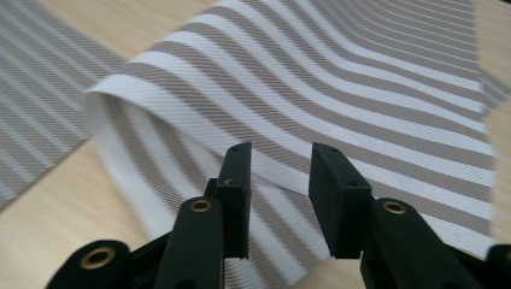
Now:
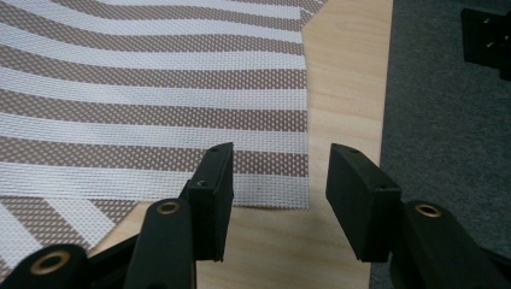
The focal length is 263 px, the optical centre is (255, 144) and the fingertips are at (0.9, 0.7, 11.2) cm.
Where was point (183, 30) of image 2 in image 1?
[394, 101]
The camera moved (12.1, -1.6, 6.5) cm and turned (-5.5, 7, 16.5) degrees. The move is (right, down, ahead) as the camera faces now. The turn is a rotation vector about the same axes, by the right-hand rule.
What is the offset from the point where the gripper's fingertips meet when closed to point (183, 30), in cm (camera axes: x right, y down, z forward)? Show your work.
Match in image 1: (394, 101)
Lens distortion: small
Corrected for the turn = (394, 101) rotated by (5.5, -7, -16.5) degrees = (338, 45)
Shift in x = 338 − 183 = 155 px
Pixels from centre = 338 − 255 = 83 px
Depth = (focal length × move right − pixels from centre × move ahead) ÷ shift = (263 × 12.1 − 83 × 6.5) ÷ 155 = (3182.3 − 539.5) ÷ 155 = 2642.8 ÷ 155 = 17.1 cm
Right of the camera = (x − centre x) × depth ÷ focal length = (183 − 255) × 17.1 ÷ 263 = -4.7 cm
Down from the camera = (y − centre y) × depth ÷ focal length = (30 − 144) × 17.1 ÷ 263 = -7.4 cm
From the fingertips = (right, down, depth) − fingertips = (-4.7, -7.4, 17.1) − (0.9, 0.7, 11.2) = (-5.6, -8.1, 5.9) cm
Between the fingers? no
